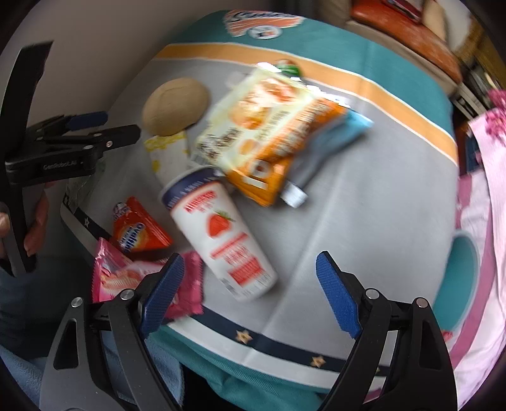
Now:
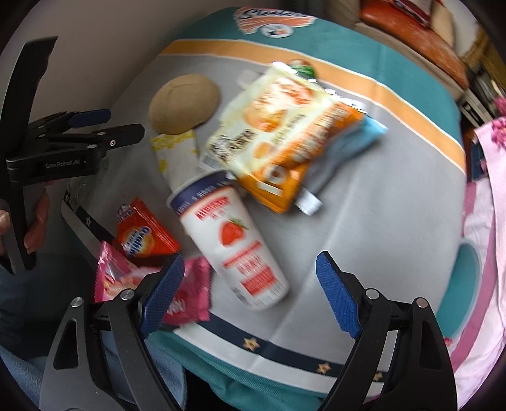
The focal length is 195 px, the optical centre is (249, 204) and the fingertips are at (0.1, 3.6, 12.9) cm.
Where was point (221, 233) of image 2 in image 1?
[209, 225]
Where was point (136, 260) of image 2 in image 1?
[131, 254]
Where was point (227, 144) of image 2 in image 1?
[214, 142]
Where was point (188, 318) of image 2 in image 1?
[182, 311]
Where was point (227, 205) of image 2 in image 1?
[214, 199]
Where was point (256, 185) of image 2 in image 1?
[241, 180]
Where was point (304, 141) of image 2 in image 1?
[286, 136]
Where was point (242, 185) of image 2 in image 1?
[230, 180]
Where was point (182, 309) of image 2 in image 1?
[175, 302]
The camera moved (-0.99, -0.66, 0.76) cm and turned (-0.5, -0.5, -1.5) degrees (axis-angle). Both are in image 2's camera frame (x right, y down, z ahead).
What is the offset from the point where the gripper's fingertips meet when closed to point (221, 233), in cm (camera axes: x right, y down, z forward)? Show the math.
Same point in image 1: (209, 225)
Lens distortion: too large to triangulate
Estimated depth ≈ 13.3 cm
Right of the camera = (x − centre x) × depth / focal length = (221 − 249) × 13.3 / 195 = -1.9 cm
Down from the camera = (y − centre y) × depth / focal length = (233 − 204) × 13.3 / 195 = 2.0 cm
From the fingertips = (right, down, depth) − fingertips = (-1.9, 2.0, 13.3) − (0.1, 3.6, 12.9) = (-2.0, -1.6, 0.4) cm
Would closing now pinch that exact spot? maybe
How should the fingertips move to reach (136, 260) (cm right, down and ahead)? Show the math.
Same point in image 1: (131, 254)
Lens distortion: too large to triangulate
Estimated depth ≈ 14.8 cm
Right of the camera ≈ -10.2 cm
Down from the camera ≈ 5.1 cm
From the fingertips = (right, down, depth) − fingertips = (-10.2, 5.1, 14.8) − (0.1, 3.6, 12.9) = (-10.3, 1.5, 1.9) cm
Would closing now pinch that exact spot? no
